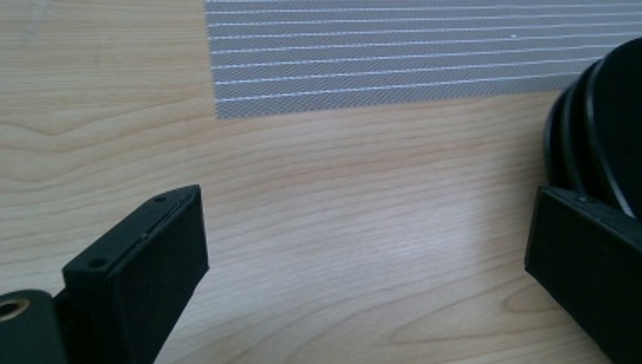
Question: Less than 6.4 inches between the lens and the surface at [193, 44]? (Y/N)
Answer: N

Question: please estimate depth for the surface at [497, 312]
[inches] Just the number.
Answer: 5.6

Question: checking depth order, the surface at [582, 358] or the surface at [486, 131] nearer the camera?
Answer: surface at [582, 358]

